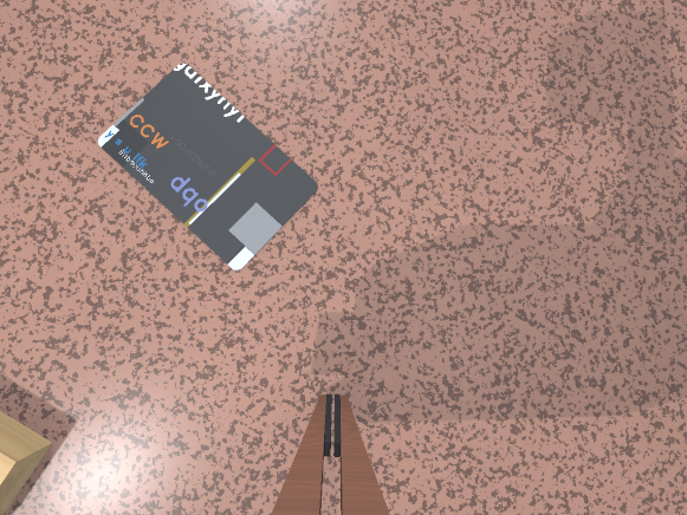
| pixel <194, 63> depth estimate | 17.6 cm |
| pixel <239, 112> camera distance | 17.4 cm |
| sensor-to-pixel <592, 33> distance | 19.7 cm |
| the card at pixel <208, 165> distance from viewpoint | 17.0 cm |
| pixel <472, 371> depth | 16.9 cm |
